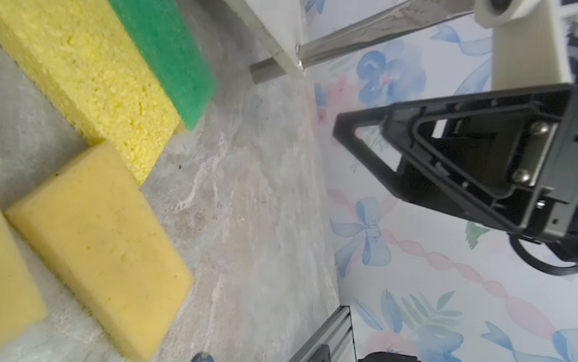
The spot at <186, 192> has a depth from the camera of 296mm.
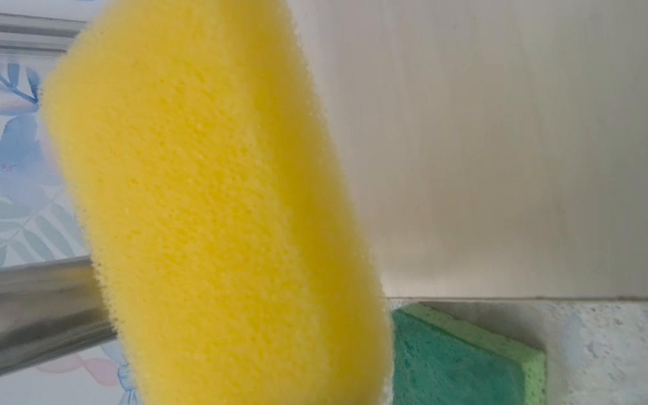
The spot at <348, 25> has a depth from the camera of 155mm.
